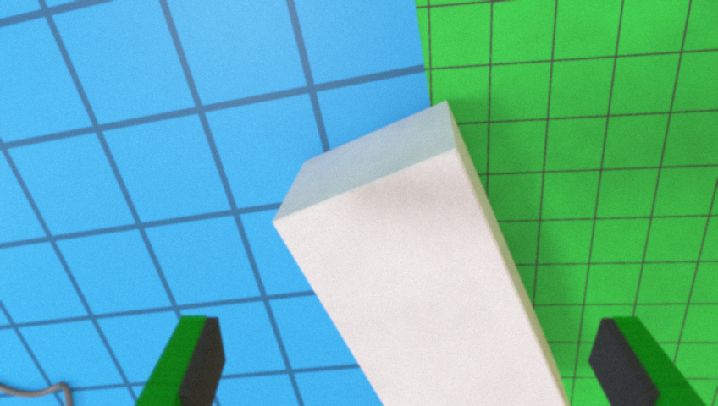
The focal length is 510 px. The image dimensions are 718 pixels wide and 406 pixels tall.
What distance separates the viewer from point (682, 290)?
23.2cm

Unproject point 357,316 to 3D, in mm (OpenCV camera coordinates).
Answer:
(0, 41, 185)

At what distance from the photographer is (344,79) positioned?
0.205 meters

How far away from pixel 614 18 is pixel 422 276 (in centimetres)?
11.7

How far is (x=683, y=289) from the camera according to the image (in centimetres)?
23.2

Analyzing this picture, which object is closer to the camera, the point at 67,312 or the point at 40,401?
the point at 67,312

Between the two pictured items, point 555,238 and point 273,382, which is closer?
point 555,238

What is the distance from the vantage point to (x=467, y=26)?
0.629 ft

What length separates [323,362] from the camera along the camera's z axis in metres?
0.273

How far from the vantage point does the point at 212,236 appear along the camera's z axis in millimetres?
244

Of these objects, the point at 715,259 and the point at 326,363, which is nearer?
the point at 715,259

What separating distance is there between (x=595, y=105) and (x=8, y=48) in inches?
9.53

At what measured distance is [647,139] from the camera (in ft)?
0.667

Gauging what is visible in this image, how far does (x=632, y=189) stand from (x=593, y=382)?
109 mm

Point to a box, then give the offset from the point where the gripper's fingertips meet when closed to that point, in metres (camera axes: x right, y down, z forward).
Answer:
[418, 270], offset (0.010, -0.005, 0.070)

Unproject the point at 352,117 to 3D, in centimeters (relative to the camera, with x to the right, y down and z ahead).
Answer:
(-0.3, -3.6, 21.1)

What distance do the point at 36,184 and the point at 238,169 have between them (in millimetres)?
100

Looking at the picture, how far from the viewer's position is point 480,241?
0.166m
